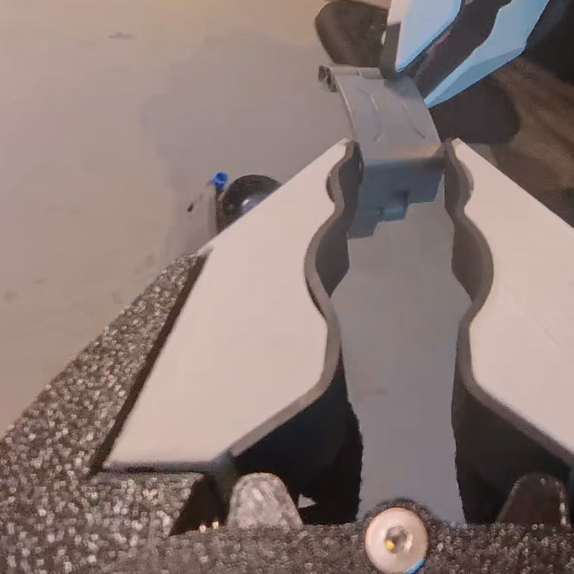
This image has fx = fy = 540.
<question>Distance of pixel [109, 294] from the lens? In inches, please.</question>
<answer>about 7.6in</answer>
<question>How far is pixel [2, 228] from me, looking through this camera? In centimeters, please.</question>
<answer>about 19.0cm</answer>
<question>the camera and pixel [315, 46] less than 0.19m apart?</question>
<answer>no</answer>
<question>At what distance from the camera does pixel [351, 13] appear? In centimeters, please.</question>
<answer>about 34.8cm</answer>
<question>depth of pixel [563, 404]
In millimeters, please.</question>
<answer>about 66mm</answer>
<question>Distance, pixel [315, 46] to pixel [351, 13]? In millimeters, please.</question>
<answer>about 41mm</answer>
